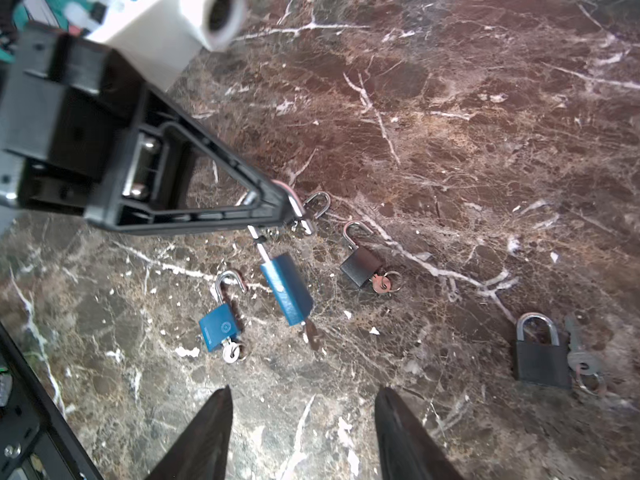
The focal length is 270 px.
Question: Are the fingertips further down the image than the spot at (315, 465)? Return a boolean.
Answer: false

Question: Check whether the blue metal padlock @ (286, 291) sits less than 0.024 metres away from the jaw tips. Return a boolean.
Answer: false

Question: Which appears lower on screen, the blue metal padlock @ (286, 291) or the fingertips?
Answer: the fingertips

